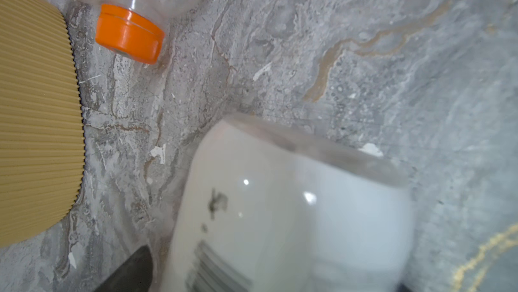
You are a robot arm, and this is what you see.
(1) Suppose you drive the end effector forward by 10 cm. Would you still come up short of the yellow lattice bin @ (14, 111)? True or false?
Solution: False.
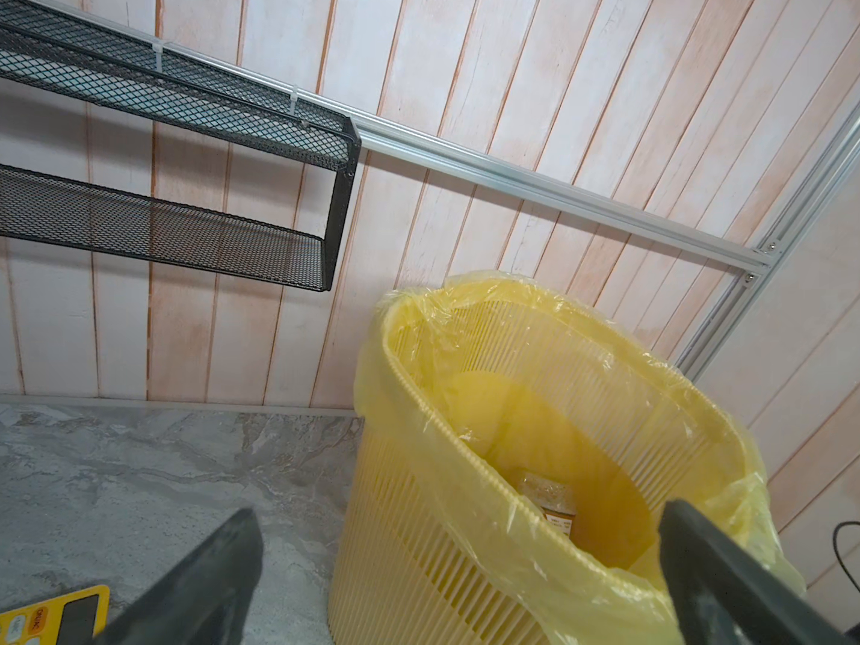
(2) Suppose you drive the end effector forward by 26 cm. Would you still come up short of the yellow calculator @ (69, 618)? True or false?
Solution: False.
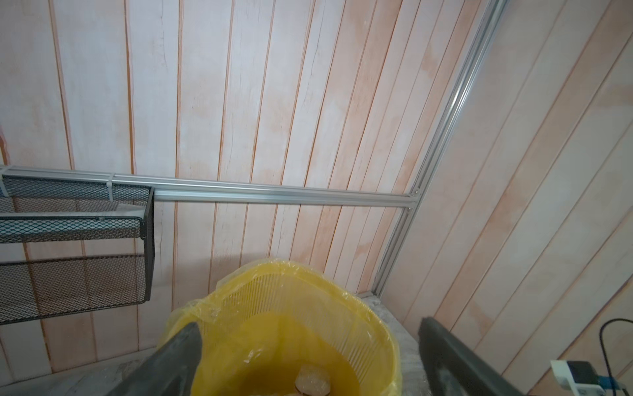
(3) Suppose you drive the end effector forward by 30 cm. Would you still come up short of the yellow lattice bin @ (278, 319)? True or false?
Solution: False.
